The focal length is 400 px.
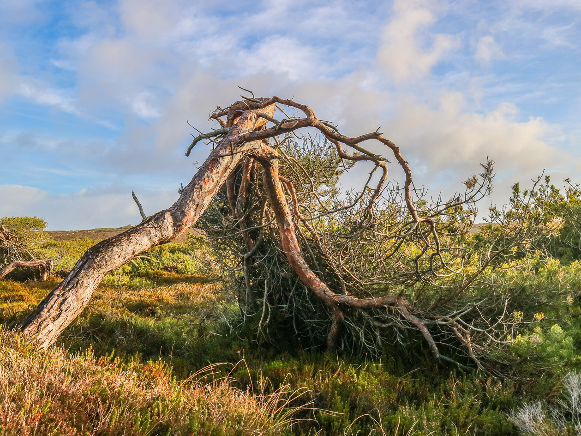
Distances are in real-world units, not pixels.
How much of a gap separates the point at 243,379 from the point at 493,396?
3068 millimetres

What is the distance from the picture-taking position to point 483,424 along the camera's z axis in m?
4.07

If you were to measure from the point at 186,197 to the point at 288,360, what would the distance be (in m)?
2.90

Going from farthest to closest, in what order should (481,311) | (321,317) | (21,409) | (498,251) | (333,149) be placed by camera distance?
1. (333,149)
2. (321,317)
3. (481,311)
4. (498,251)
5. (21,409)

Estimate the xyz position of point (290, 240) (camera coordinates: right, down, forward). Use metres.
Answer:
(0.00, 0.36, 6.42)

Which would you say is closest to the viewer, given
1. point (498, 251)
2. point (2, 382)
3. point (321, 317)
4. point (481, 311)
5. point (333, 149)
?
point (2, 382)

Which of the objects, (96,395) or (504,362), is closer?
(96,395)

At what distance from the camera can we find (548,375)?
16.5 ft

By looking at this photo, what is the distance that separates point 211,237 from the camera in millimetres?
8117

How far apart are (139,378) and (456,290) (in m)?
4.27

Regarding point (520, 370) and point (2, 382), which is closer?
point (2, 382)

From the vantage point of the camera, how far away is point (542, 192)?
11.5 metres

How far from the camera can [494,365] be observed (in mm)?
5242

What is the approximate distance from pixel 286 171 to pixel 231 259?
6.75ft

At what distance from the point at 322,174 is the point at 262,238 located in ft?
6.68

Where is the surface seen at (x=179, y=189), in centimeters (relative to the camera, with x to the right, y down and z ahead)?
(-176, -45, 643)

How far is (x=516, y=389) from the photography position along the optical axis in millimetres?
4883

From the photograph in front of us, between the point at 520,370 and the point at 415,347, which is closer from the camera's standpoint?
the point at 520,370

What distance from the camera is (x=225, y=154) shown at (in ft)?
18.4

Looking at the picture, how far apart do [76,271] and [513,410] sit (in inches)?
199

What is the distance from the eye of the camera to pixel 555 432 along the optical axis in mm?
3482

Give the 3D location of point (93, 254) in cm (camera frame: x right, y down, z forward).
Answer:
(-228, 42, 472)

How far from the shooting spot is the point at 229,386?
16.5 feet
